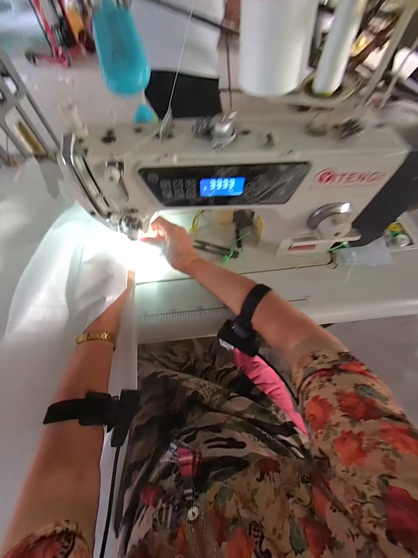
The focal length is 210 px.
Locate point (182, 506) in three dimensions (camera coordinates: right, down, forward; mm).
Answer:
(-33, 282, 260)

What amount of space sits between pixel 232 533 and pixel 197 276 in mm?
304

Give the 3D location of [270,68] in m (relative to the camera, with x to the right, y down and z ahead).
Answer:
(0.136, -0.465, 0.464)

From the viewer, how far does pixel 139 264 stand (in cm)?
40.8

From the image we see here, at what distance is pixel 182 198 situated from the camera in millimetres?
288

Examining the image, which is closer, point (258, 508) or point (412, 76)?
point (258, 508)

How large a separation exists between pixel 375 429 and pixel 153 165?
33.3 cm

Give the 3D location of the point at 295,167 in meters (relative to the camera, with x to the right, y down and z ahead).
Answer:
(0.106, -0.137, 0.258)

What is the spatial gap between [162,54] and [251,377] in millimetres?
1085

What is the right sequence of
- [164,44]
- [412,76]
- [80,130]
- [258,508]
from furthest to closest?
1. [412,76]
2. [164,44]
3. [80,130]
4. [258,508]

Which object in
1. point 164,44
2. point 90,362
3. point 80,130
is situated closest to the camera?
point 80,130

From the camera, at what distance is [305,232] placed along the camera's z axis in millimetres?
357

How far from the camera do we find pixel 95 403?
0.283 meters

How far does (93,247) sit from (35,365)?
7.79 inches

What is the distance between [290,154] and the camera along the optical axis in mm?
250

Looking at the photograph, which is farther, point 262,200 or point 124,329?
point 124,329

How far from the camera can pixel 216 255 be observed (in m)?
0.430

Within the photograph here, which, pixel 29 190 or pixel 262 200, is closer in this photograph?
pixel 262 200

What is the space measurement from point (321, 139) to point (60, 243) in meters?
0.409

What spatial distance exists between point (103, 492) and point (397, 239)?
2.399 ft

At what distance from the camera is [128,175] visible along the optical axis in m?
0.256

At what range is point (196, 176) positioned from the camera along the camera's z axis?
0.856 ft

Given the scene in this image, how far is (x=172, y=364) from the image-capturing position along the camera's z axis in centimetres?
64.5
